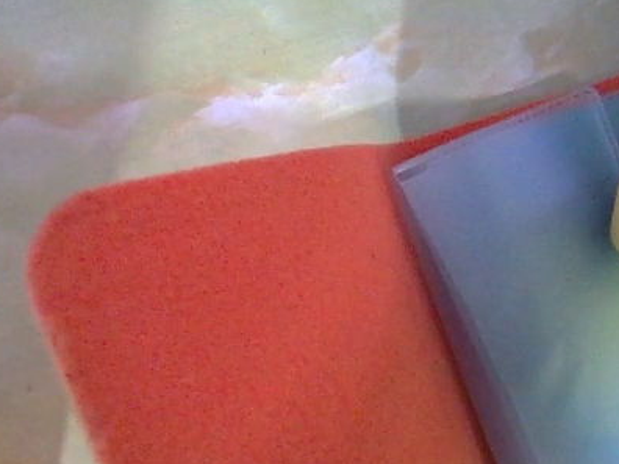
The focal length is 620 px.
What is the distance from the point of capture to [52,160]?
0.10 metres

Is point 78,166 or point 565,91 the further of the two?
point 565,91

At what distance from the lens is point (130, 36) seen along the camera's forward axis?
0.334 ft

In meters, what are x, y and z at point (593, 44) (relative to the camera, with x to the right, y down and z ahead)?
(0.057, -0.037, 0.124)

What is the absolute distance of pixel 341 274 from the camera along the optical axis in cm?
9.7

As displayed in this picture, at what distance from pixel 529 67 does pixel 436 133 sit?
0.079 ft

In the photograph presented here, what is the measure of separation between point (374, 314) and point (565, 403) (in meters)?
0.04

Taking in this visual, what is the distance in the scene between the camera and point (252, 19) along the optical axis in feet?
0.35

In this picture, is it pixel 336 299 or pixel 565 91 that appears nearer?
pixel 336 299

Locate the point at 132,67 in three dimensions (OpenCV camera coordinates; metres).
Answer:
(-0.028, -0.026, 0.102)

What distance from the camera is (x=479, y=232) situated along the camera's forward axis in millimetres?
110

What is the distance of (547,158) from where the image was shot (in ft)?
0.38

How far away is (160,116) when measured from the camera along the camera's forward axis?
0.335ft

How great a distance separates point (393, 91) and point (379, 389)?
0.174 ft

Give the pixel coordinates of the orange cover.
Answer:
(266, 408)

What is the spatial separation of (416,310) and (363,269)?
1.4cm

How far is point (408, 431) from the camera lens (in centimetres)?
9.8
